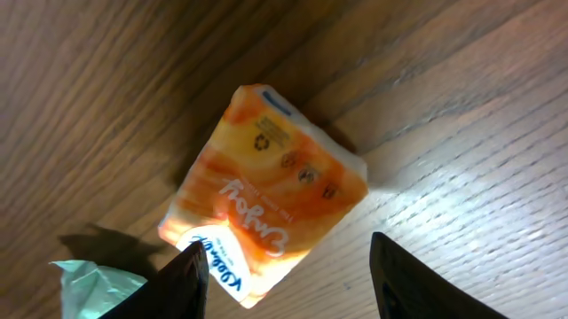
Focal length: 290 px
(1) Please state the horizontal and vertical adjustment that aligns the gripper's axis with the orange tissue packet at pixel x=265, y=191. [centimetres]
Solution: It's 0.5 cm left and 2.2 cm up.
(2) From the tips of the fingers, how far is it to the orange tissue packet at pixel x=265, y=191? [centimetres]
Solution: I'd put it at 2.4 cm.
